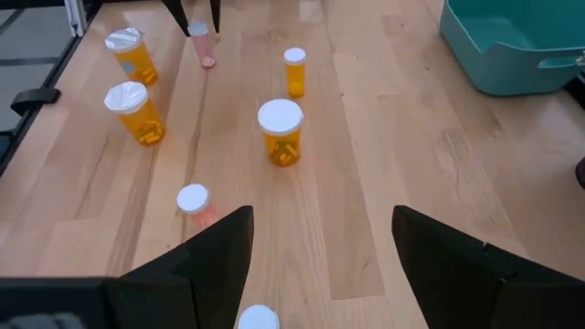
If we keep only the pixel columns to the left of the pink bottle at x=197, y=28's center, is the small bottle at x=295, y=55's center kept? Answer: no
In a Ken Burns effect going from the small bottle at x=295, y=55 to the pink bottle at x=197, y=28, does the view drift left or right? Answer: left
